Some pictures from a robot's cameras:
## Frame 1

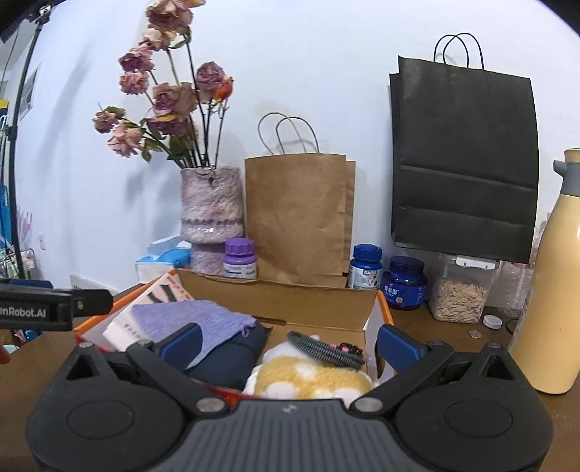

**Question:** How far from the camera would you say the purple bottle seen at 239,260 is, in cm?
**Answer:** The estimated depth of the purple bottle seen at 239,260 from the camera is 47.8cm.

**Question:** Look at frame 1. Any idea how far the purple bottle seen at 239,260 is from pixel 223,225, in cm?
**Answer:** A straight line from the purple bottle seen at 239,260 to pixel 223,225 would be 7.7cm long.

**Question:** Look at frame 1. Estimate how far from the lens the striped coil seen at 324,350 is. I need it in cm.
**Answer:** The striped coil seen at 324,350 appears at a camera distance of 23.5cm.

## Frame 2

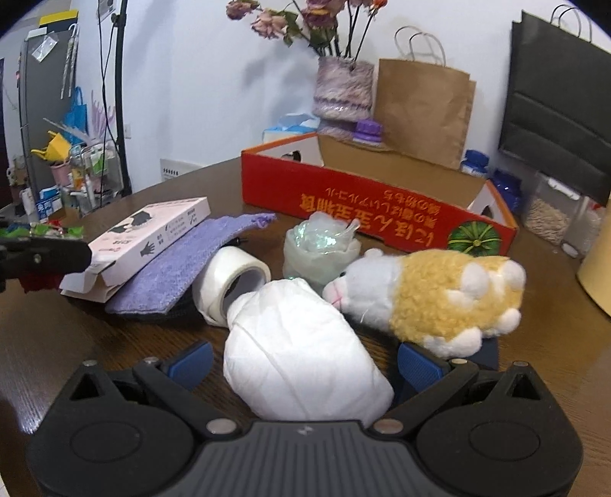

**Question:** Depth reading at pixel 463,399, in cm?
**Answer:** The distance from the camera to pixel 463,399 is 7.3cm.

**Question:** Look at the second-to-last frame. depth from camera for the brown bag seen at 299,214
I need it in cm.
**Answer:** The picture puts the brown bag seen at 299,214 at a depth of 47.0cm.

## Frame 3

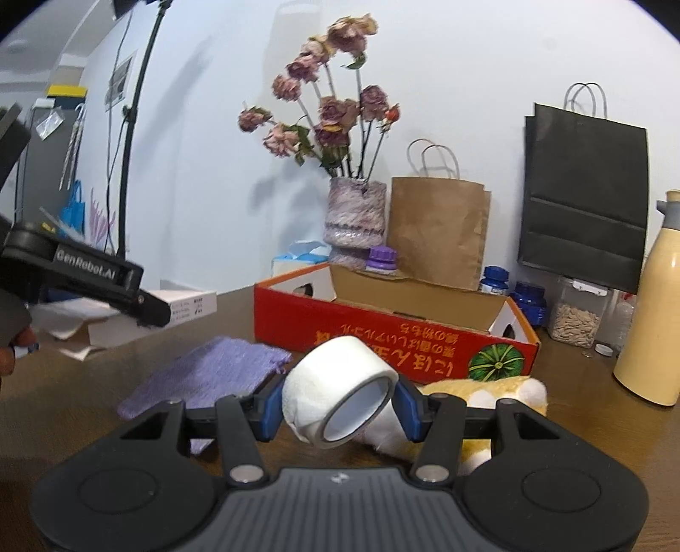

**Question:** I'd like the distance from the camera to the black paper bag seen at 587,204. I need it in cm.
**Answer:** The black paper bag seen at 587,204 lies at roughly 41.2cm from the camera.

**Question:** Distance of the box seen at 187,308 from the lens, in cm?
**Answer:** The camera sees the box seen at 187,308 at a depth of 22.9cm.

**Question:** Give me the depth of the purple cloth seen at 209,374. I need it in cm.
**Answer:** The purple cloth seen at 209,374 has a depth from the camera of 24.5cm.

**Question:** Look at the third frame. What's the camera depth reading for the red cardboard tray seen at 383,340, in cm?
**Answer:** The red cardboard tray seen at 383,340 is at a depth of 32.2cm.

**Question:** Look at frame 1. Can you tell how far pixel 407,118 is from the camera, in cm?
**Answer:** The z-distance from the camera to pixel 407,118 is 34.5cm.

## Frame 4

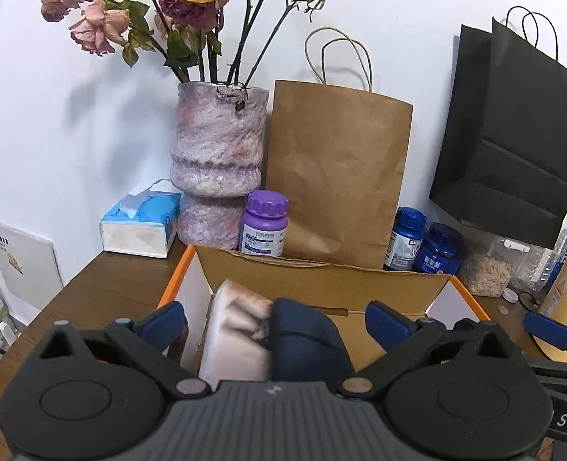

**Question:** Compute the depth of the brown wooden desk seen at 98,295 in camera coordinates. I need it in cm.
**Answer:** The depth at the brown wooden desk seen at 98,295 is 28.0cm.

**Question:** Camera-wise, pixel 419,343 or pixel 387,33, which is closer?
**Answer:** Between pixel 419,343 and pixel 387,33, the one more in the foreground is pixel 419,343.

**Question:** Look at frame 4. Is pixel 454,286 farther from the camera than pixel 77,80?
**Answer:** no

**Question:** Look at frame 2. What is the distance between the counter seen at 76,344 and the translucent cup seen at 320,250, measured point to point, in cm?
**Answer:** Between the counter seen at 76,344 and the translucent cup seen at 320,250, the distance is 19.9cm.

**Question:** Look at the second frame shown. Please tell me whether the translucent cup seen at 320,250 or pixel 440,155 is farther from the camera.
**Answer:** Given the translucent cup seen at 320,250 and pixel 440,155, the farther one from the lens is pixel 440,155.

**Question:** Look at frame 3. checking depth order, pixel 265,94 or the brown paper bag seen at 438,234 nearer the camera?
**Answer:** Between pixel 265,94 and the brown paper bag seen at 438,234, the lens is nearest to the brown paper bag seen at 438,234.

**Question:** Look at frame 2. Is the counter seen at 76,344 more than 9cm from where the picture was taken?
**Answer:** yes

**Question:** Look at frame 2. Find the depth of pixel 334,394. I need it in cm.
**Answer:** The distance between the camera and pixel 334,394 comes out to 13.8cm.

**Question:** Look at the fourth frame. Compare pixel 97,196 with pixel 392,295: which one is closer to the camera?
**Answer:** Comparing how far pixel 97,196 and pixel 392,295 are from the camera, the nearer is pixel 392,295.

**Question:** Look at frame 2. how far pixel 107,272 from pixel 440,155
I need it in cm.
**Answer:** The 3D distance between pixel 107,272 and pixel 440,155 comes to 57.7cm.

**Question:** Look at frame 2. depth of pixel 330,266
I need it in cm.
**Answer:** The z-distance from the camera to pixel 330,266 is 20.1cm.

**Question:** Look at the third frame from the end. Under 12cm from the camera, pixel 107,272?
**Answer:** no

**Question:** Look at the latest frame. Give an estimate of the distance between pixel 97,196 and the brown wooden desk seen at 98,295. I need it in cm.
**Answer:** Between pixel 97,196 and the brown wooden desk seen at 98,295, the distance is 32.8cm.

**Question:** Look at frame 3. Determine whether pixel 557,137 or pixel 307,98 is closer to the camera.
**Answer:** The nearer to the camera, of pixel 557,137 and pixel 307,98, is pixel 557,137.

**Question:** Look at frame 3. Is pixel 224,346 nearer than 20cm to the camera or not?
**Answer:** no

